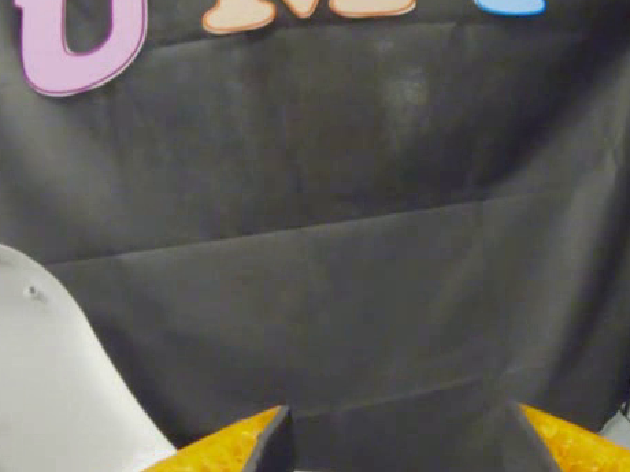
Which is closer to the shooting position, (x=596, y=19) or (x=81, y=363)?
(x=81, y=363)

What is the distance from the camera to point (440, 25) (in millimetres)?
643

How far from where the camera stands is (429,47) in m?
0.651

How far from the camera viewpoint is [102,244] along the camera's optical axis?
2.255 ft

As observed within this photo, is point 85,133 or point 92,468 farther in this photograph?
point 85,133

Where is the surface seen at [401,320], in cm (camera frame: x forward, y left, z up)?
(73.9, -14.4, -16.6)

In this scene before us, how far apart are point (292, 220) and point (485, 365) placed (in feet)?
1.520

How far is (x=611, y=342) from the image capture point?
0.766 meters

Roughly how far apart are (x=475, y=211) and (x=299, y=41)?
17.16 inches

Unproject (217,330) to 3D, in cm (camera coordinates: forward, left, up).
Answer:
(71.8, 16.7, -17.6)

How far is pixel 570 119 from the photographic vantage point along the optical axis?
71.1cm

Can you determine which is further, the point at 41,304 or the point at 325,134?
the point at 325,134

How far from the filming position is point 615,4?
65.9cm

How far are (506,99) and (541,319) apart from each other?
1.538 feet

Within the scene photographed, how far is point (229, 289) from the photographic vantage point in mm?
712

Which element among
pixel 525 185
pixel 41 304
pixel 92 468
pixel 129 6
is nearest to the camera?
pixel 92 468

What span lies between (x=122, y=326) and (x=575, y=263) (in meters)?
0.821

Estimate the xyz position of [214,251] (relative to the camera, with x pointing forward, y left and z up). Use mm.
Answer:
(703, 162, -27)

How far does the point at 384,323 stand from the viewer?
736 mm

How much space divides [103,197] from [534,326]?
0.802 metres

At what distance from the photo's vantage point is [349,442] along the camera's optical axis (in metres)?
0.755

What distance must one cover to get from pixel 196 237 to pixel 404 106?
1.328 feet

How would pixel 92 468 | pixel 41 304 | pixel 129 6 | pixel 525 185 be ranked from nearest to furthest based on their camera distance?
pixel 92 468 < pixel 41 304 < pixel 129 6 < pixel 525 185
